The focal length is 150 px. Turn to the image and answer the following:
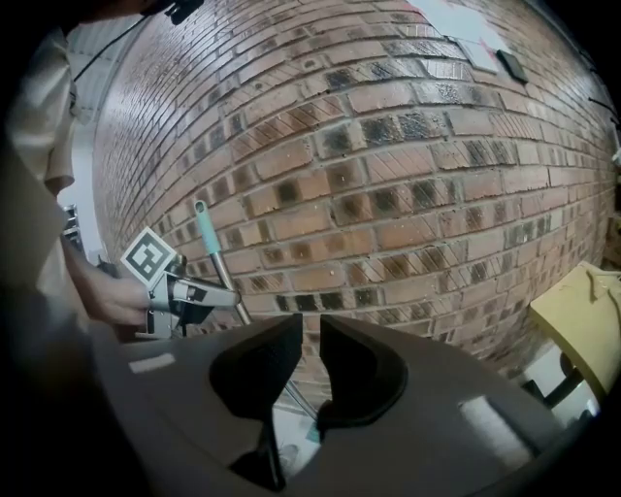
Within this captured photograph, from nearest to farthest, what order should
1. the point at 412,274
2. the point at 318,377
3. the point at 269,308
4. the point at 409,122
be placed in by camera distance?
the point at 409,122
the point at 412,274
the point at 269,308
the point at 318,377

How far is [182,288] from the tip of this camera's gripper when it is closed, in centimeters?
19.2

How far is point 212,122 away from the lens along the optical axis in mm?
248

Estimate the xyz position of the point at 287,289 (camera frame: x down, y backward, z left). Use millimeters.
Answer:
(105, -323, 53)

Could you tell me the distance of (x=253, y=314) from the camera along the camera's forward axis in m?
0.381

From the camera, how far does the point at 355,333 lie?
7.1cm

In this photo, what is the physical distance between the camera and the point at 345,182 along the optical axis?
9.09 inches

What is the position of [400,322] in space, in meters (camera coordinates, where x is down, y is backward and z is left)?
(0.180, -0.280, -0.203)

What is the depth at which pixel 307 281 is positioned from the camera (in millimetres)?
304

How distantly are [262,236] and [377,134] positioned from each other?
28.6 centimetres

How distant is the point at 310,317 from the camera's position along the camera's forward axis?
1.090 feet

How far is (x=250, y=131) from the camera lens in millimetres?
239

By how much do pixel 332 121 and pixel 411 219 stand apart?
0.215 metres

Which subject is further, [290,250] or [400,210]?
[290,250]

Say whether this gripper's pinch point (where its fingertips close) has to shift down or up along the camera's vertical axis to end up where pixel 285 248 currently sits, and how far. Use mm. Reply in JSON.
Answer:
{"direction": "up", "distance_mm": 44}

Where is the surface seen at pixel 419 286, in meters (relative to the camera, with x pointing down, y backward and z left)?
(0.086, -0.247, -0.217)

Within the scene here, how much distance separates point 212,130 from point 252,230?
10.35 inches

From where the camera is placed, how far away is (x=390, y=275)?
0.842ft

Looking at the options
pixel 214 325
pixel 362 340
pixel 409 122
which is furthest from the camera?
pixel 214 325

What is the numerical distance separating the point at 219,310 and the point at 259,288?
230 millimetres

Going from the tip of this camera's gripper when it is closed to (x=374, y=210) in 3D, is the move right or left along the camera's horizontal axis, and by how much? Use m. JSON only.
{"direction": "right", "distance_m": 0.113}

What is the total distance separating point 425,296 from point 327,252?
0.228 meters

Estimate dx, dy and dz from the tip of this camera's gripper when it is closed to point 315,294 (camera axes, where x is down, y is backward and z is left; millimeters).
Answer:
(58, -202, -18)

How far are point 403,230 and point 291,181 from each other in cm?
21.6

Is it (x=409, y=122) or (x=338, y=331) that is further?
(x=409, y=122)

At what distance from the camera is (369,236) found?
24.7cm
